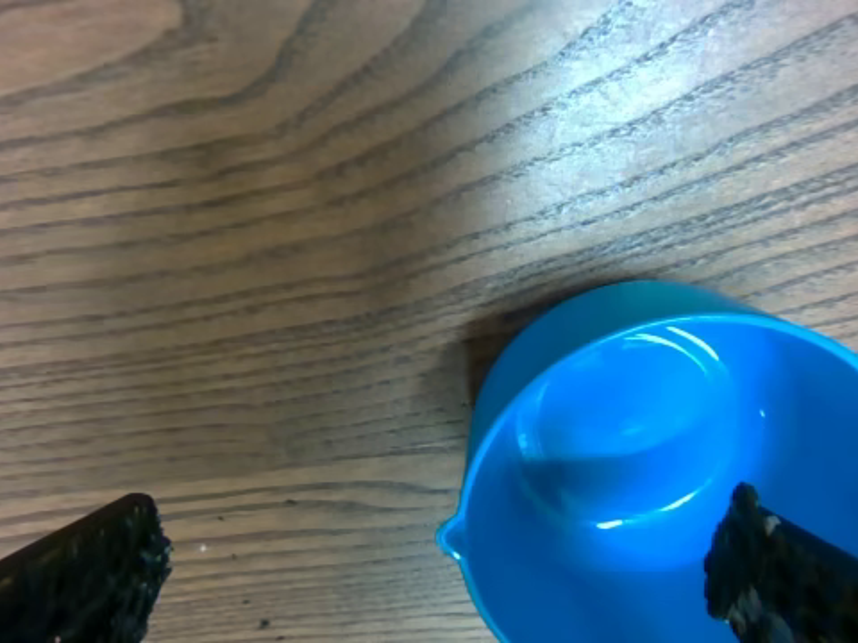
Question: Is the blue bowl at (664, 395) less than 1in from where the fingers end?
Options: No | Yes
Answer: No

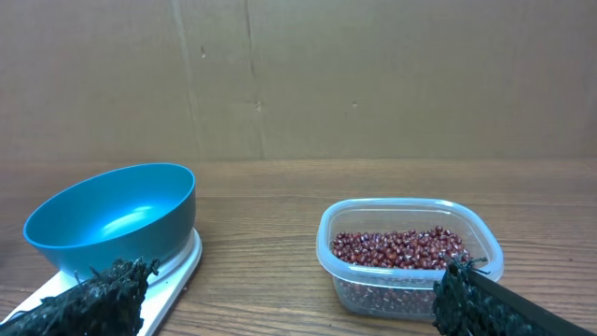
Question: Is the white scale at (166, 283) less than 20in from where the fingers end?
Options: No | Yes
Answer: Yes

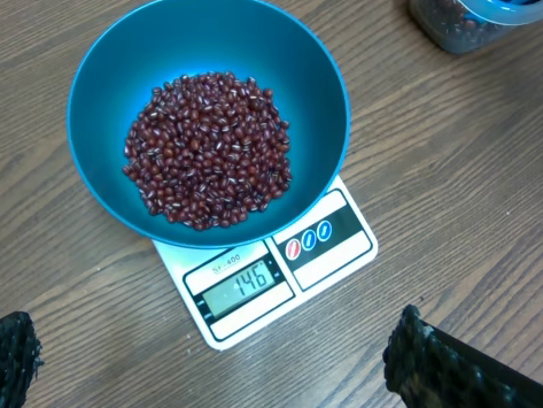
Question: Is the white scale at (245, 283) less than 4in from where the fingers end?
Options: Yes | No
Answer: No

